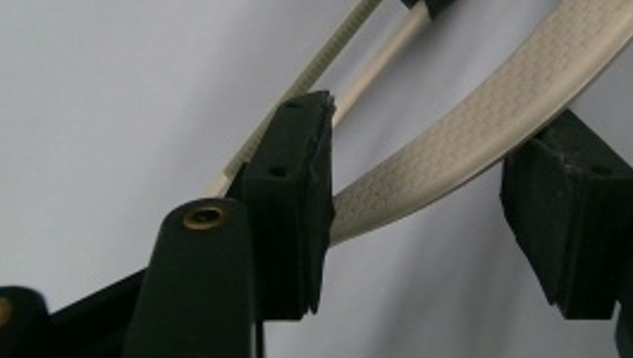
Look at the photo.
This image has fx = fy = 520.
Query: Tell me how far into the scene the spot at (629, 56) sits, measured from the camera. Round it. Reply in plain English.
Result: It's 16 centimetres away.
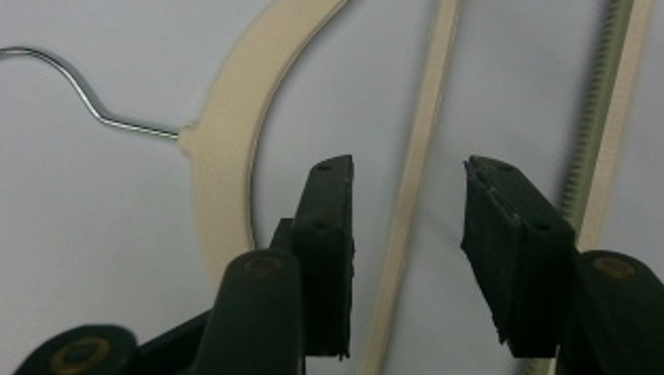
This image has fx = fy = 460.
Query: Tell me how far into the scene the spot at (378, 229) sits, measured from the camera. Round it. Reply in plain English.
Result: It's 15 centimetres away.
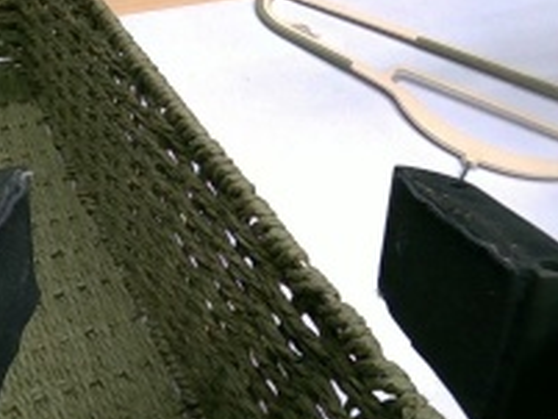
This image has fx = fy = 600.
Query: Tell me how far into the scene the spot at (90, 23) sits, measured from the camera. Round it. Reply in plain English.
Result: It's 24 centimetres away.
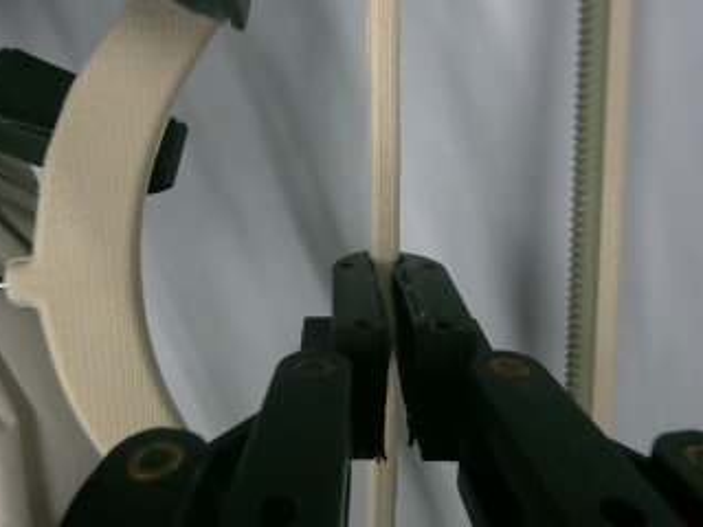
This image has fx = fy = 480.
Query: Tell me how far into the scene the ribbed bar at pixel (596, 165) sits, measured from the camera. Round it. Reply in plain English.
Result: It's 13 centimetres away.
